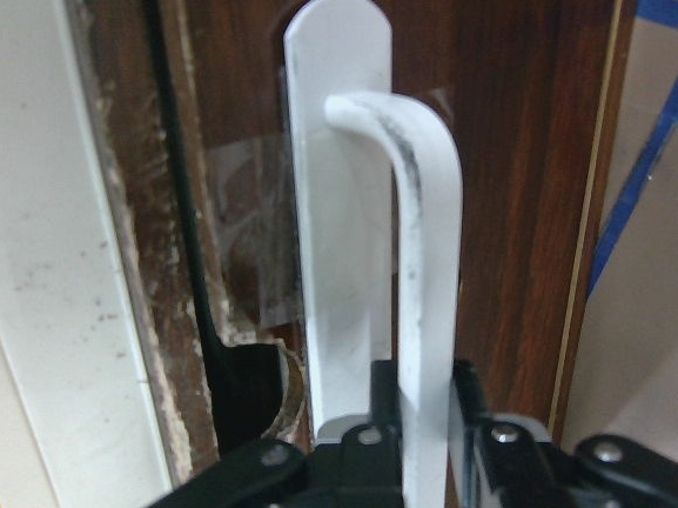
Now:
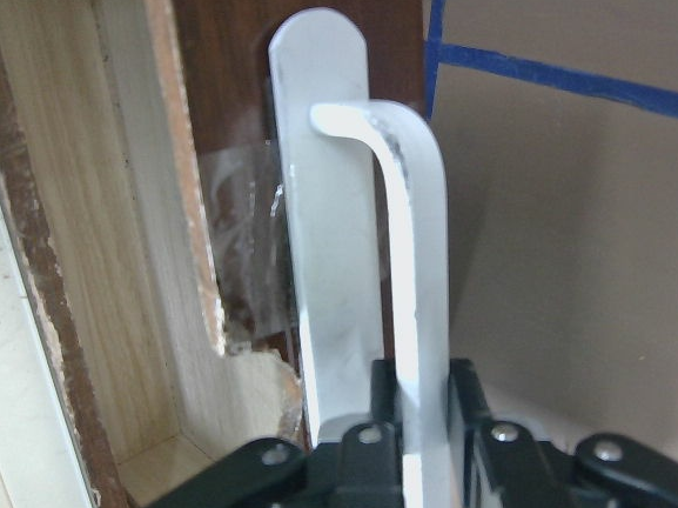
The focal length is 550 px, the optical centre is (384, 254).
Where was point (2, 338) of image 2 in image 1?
[112, 440]
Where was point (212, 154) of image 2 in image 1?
moved
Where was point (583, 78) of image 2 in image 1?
out of view
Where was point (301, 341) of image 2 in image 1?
moved
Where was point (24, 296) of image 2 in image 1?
[144, 381]
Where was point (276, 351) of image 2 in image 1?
moved
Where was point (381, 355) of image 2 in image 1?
moved
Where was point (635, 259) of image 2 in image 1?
out of view
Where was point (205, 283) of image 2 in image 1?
moved
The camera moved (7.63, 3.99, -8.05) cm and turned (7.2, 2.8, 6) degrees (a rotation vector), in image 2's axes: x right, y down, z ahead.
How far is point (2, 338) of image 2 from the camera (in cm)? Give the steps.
In image 1: (112, 440)
Lens distortion: small
With the camera's turn undone = (112, 440) rotated by (-7.2, -2.8, -6) degrees = (88, 559)
Shift in y = 559 − 338 = 221 px
Pixels from centre = 559 − 254 = 305 px
Depth = (focal length × move down − pixels from centre × move ahead) ÷ shift = (550 × 3.99 − 305 × (-8.05)) ÷ 221 = (2194.5 − (-2455.25)) ÷ 221 = 4649.75 ÷ 221 = 21.0 cm
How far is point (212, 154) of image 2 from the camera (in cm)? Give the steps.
In image 1: it moved, so can't triangulate
Depth ≈ 12.8 cm
